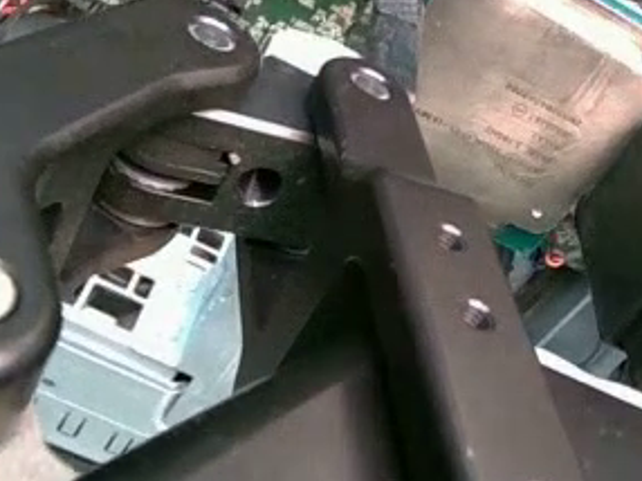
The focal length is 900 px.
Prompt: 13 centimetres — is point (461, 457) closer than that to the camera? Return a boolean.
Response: true

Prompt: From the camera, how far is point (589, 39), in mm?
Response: approx. 133 millimetres

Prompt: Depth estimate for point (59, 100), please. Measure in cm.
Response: approx. 8.3 centimetres

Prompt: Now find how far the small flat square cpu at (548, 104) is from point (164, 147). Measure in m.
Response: approx. 0.068 metres

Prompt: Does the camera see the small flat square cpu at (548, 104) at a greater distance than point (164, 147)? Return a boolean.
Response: true

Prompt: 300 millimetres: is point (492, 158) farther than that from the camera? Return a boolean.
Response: false

